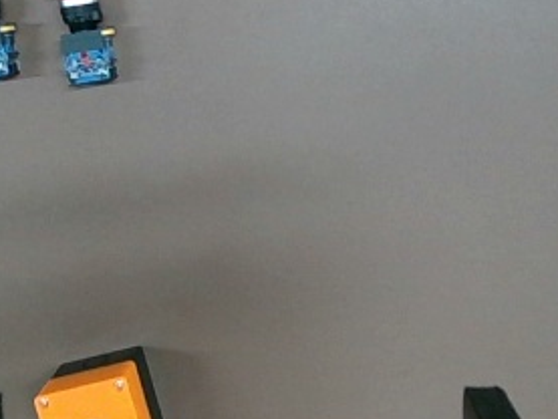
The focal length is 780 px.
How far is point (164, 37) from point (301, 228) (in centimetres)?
18.7

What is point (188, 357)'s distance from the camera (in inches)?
25.97

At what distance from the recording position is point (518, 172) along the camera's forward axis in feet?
2.026

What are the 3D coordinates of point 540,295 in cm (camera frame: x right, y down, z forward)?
(21.1, 6.8, 63.8)

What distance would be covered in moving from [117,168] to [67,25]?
120 mm

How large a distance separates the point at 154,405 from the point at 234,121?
240 millimetres

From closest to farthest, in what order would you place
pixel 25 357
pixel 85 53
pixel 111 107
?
pixel 85 53
pixel 111 107
pixel 25 357

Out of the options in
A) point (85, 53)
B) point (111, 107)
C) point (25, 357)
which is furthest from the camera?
point (25, 357)

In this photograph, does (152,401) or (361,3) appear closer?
(361,3)

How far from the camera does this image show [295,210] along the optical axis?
0.630 m

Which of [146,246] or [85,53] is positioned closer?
[85,53]

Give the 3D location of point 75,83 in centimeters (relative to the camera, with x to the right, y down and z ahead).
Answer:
(-15.4, -9.6, 58.6)

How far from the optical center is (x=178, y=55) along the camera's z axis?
607 mm

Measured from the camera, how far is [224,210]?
2.074 ft

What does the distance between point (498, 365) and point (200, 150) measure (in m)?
0.300

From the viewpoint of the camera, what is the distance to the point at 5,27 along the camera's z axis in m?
0.584

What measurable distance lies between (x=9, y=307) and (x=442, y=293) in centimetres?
35.5

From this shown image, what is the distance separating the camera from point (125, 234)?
2.097ft

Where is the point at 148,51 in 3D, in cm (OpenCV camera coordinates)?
(-10.3, -12.5, 60.7)

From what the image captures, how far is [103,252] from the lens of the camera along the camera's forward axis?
0.643 meters

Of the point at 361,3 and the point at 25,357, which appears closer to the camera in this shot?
the point at 361,3

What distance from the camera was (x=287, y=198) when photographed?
0.628 metres

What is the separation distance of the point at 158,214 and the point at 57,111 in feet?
0.377
